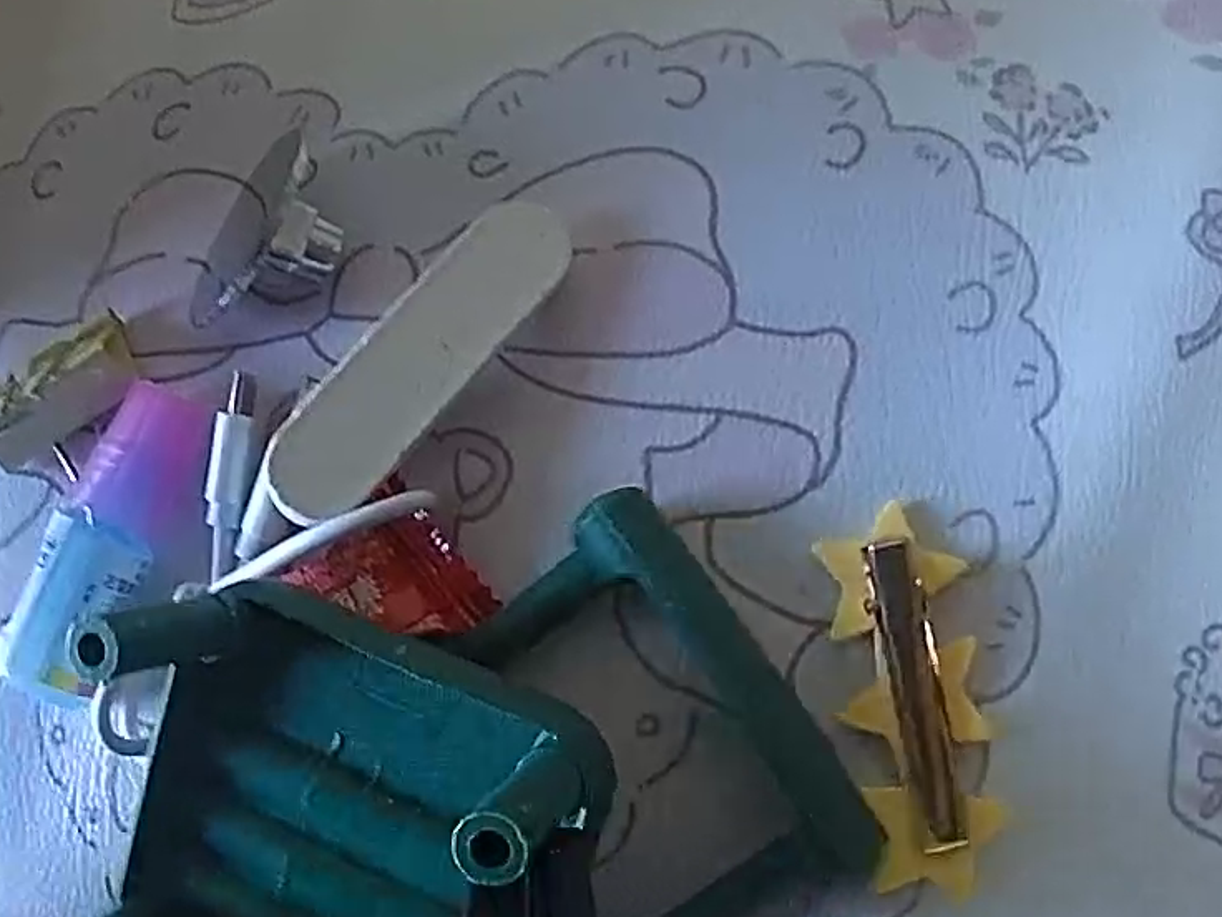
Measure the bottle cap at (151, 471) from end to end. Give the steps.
Real size ≈ 2.5 cm
Edge pixels: (123, 529), (188, 398)
Apparent size = √((188 - 123)² + (529 - 398)²) = 146 px
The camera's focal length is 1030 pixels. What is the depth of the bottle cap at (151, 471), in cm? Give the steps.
Distance = focal length · real size / apparent size = 1030 · 2.5 / 146 = 17.6 cm
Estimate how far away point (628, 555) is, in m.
0.146
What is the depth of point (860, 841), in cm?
13.3
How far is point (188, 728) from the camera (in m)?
0.137
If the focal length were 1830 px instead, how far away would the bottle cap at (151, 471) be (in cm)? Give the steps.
Distance = focal length · real size / apparent size = 1830 · 2.5 / 146 = 31.3 cm
